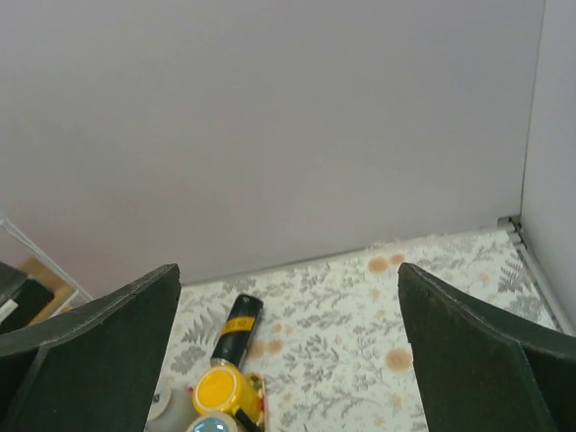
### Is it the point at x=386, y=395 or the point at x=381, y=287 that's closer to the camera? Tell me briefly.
That would be the point at x=386, y=395.

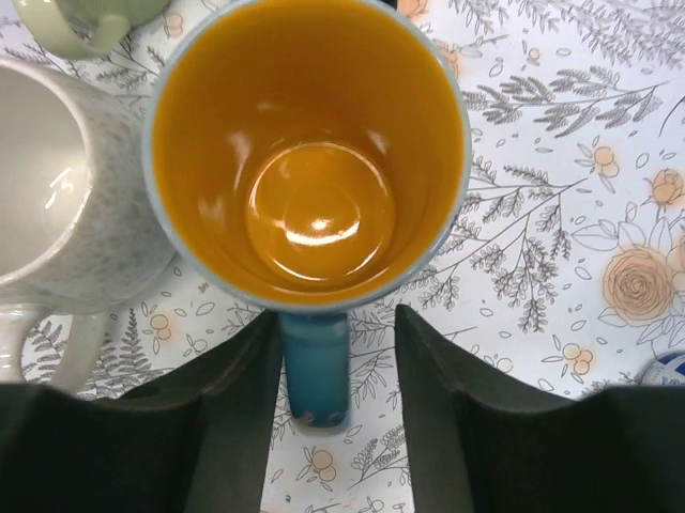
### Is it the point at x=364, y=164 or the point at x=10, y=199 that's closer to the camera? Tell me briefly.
That would be the point at x=364, y=164.

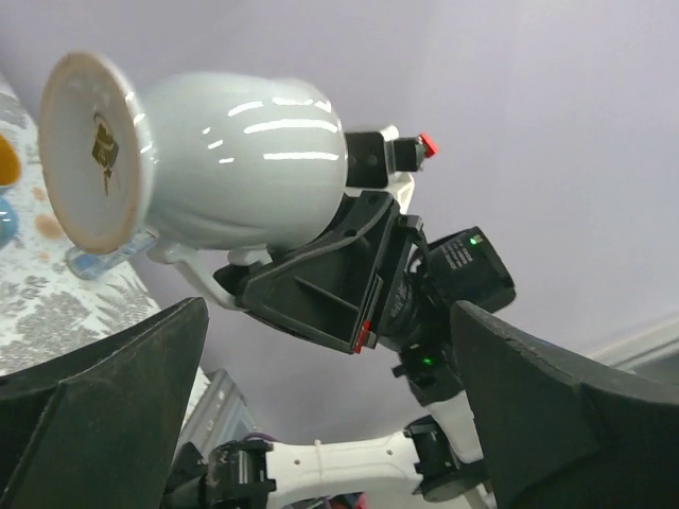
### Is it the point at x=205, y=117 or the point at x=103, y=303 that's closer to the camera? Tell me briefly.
That would be the point at x=205, y=117.

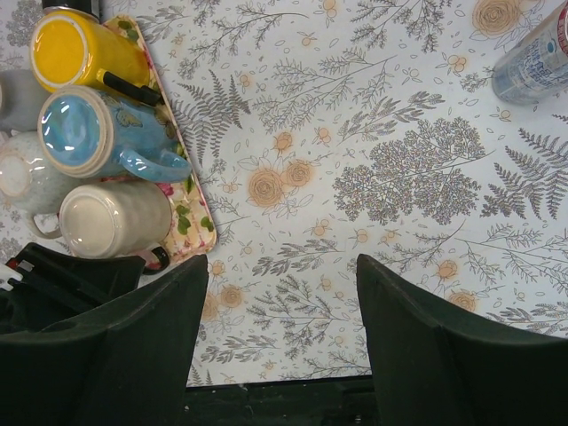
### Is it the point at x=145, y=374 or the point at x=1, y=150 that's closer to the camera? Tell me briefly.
That would be the point at x=145, y=374.

